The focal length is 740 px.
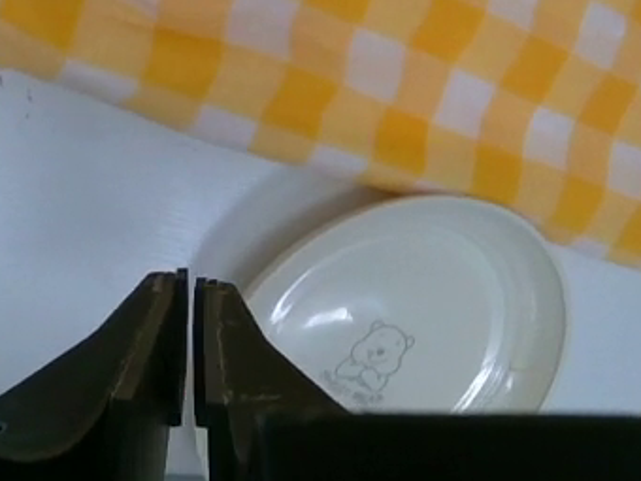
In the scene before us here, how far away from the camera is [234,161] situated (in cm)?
30.4

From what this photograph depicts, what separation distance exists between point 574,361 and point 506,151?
16.4 cm

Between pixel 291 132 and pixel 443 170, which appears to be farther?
pixel 443 170

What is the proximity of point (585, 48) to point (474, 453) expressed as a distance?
341mm

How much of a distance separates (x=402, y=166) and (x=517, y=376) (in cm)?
16.8

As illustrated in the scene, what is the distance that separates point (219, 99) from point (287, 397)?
7.66 inches

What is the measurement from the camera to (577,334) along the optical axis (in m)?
0.442

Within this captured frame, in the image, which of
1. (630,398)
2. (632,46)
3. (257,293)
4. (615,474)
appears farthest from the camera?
(630,398)

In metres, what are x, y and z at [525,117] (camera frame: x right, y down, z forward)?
(0.090, -0.055, 0.345)

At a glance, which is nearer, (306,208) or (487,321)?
(306,208)

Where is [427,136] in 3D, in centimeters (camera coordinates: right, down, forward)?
(4.4, -4.4, 32.1)

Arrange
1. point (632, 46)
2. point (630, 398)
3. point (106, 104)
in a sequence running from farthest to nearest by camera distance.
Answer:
point (630, 398)
point (632, 46)
point (106, 104)

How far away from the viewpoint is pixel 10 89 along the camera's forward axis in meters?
0.255

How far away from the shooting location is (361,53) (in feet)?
0.961

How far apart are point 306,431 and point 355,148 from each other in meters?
0.274

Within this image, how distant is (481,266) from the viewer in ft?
1.267

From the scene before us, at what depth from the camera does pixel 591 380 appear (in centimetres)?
46.5

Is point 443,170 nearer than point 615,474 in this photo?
No

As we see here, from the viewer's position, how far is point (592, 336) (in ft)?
1.470

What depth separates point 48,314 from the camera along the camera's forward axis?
30.0cm

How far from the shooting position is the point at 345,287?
357 millimetres

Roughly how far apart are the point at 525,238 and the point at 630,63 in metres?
0.093

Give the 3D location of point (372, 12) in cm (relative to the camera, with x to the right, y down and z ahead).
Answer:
(2.0, -8.9, 29.0)
